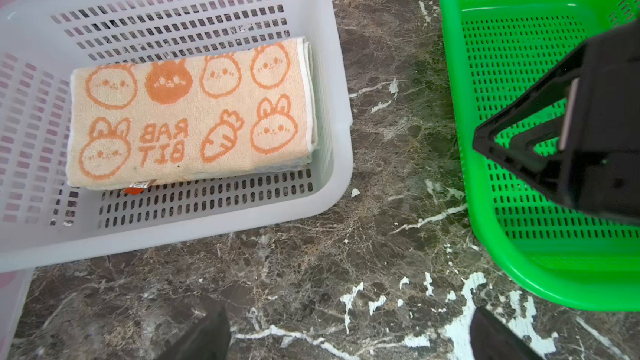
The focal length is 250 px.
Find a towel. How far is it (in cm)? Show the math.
Location: (211, 116)
Endpoints: (70, 129), (314, 101)
Apparent size = √((314 − 70)² + (129 − 101)²) = 246 px
Real size ≈ 25.5 cm
Depth = focal length × real size / apparent size = 250 × 25.5 / 246 = 25.9 cm
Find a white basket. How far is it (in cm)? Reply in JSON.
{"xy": [231, 5], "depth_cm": 28.7}
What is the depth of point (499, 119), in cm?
15.6
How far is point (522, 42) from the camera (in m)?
0.322
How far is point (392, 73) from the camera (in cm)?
33.3
